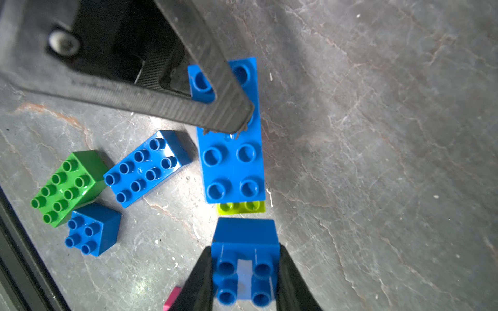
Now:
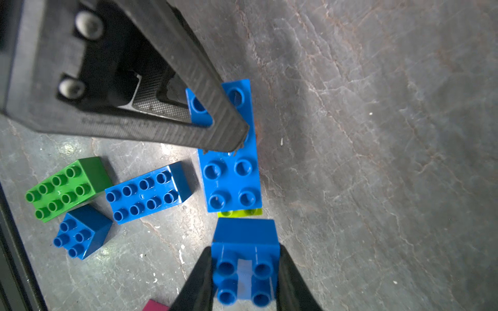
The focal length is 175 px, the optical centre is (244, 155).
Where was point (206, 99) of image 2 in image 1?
moved
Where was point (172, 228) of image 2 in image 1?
[180, 204]
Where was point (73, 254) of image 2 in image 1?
[86, 251]
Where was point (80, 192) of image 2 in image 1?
[80, 184]
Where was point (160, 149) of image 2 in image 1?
[151, 124]
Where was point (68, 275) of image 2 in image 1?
[90, 281]
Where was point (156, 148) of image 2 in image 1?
[147, 124]
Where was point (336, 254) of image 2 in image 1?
[361, 183]
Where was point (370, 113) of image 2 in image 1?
[360, 13]
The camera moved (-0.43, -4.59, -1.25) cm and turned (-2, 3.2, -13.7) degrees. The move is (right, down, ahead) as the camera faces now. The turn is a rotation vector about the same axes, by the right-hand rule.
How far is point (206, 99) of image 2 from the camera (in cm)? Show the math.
Match in image 1: it moved, so can't triangulate
Depth by eye ≈ 7.2 cm
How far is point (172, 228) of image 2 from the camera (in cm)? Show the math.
Match in image 1: (180, 204)
Lens distortion: small
With the camera's turn undone = (180, 204) rotated by (2, -3.2, 13.7) degrees = (160, 181)
Shift in y = 181 − 228 = -47 px
Pixels from centre = 181 − 155 = 26 px
Depth = (focal length × move down − pixels from centre × move ahead) / shift = (175 × (-4.59) − 26 × (-1.25)) / (-47) = (-803.25 − (-32.5)) / (-47) = -770.75 / (-47) = 16.4 cm
